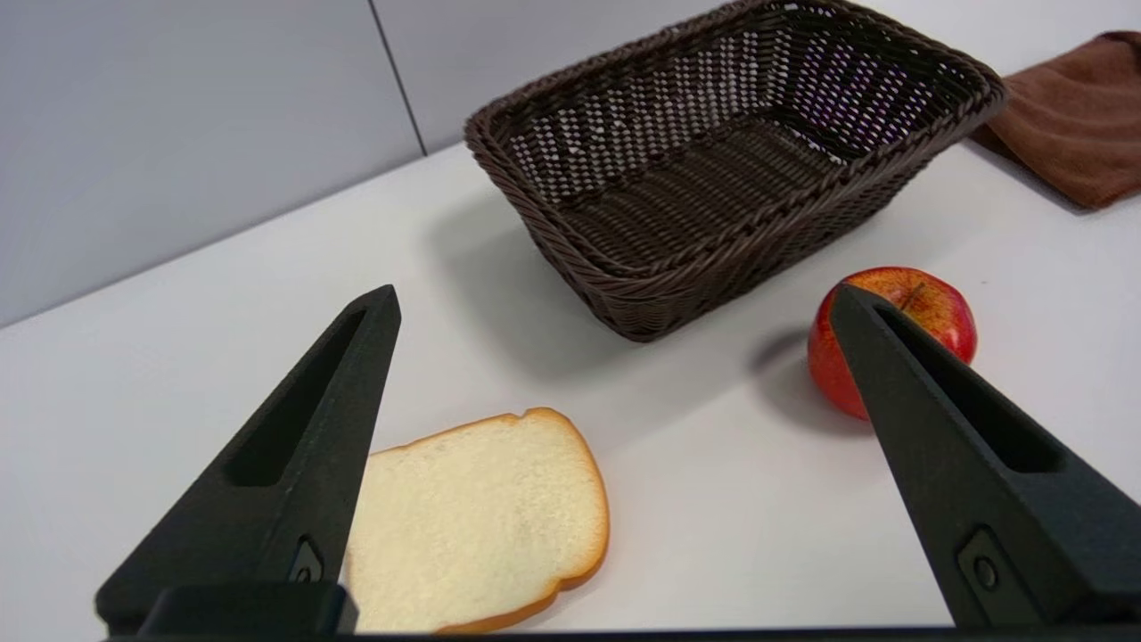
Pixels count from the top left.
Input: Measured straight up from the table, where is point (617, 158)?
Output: 3.1 cm
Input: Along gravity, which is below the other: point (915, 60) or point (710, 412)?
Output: Point (710, 412)
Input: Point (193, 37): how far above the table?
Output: 14.6 cm
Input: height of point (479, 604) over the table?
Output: 1.9 cm
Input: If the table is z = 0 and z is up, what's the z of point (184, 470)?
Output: 0.0 cm
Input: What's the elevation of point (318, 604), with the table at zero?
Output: 24.0 cm
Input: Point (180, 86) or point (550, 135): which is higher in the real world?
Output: Point (180, 86)
